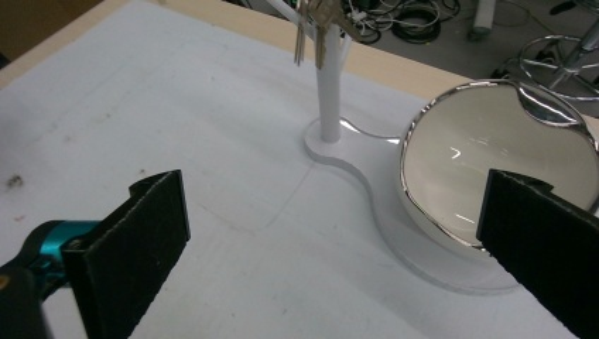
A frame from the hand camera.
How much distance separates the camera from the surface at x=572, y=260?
6.5 centimeters

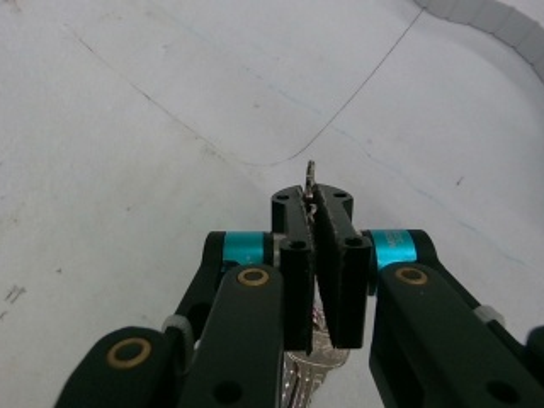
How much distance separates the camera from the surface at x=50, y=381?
14.6 centimeters

